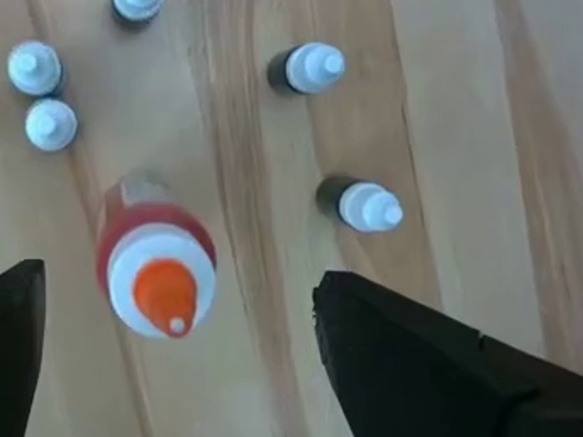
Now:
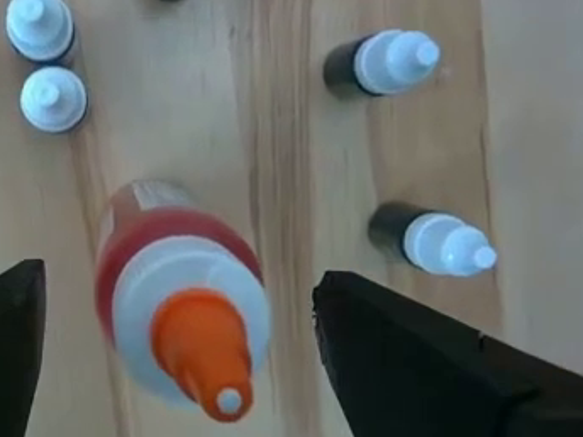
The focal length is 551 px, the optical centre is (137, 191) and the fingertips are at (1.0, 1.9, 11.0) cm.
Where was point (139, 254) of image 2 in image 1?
[124, 243]
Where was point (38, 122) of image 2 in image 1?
[41, 145]
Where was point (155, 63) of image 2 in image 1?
[129, 82]
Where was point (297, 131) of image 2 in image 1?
[250, 125]
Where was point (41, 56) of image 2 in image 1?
[38, 92]
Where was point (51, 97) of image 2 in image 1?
[50, 128]
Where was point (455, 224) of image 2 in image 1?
[374, 190]
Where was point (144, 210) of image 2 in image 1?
[127, 206]
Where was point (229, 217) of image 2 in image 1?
[193, 204]
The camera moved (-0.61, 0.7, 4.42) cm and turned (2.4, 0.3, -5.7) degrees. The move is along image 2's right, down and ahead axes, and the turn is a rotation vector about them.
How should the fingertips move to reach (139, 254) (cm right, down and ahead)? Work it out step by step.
In image 1: (124, 243)
Lens distortion: small
Corrected for the turn = (124, 243) rotated by (-2.4, -0.3, 5.7) degrees = (115, 265)
Parallax in x = 115 - 139 = -24 px
Pixels from centre = 115 - 137 = -22 px
Depth = (focal length · move right - pixels from centre · move ahead) / parallax = (551 · (-0.61) - (-22) · 4.42) / (-24) = (-336.11 - (-97.24)) / (-24) = -238.87 / (-24) = 10.0 cm
Right of the camera = (x - centre x) · depth / focal length = (139 - 137) · 10.0 / 551 = 0.0 cm
Down from the camera = (y - centre y) · depth / focal length = (254 - 191) · 10.0 / 551 = 1.1 cm
From the fingertips = (right, down, depth) - fingertips = (0.0, 1.1, 10.0) - (1.0, 1.9, 11.0) = (-1.0, -0.8, -1.0) cm
Between the fingers? maybe
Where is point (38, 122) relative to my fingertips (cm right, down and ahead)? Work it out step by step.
In image 1: (41, 145)
Lens distortion: small
Corrected for the turn = (41, 145) rotated by (-2.4, -0.3, 5.7) degrees = (42, 159)
Parallax in y = 159 - 122 = 37 px
Pixels from centre = 159 - 191 = -32 px
Depth = (focal length · move down - pixels from centre · move ahead) / parallax = (551 · 0.7 - (-32) · 4.42) / 37 = (385.7 - (-141.44)) / 37 = 527.14 / 37 = 14.2 cm
Right of the camera = (x - centre x) · depth / focal length = (38 - 137) · 14.2 / 551 = -2.6 cm
Down from the camera = (y - centre y) · depth / focal length = (122 - 191) · 14.2 / 551 = -1.8 cm
From the fingertips = (right, down, depth) - fingertips = (-2.6, -1.8, 14.2) - (1.0, 1.9, 11.0) = (-3.6, -3.7, 3.2) cm
Between the fingers? no
